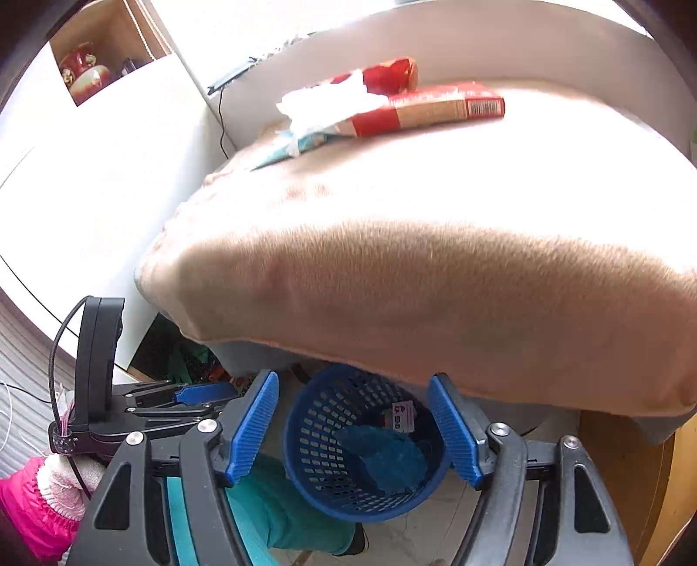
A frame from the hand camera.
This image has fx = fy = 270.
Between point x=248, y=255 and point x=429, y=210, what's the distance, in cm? 12.0 cm
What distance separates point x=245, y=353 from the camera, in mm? 364 mm
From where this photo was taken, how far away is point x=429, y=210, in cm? 11.7 cm
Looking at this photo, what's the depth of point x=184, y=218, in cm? 32.1 cm
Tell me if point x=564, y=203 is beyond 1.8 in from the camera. yes
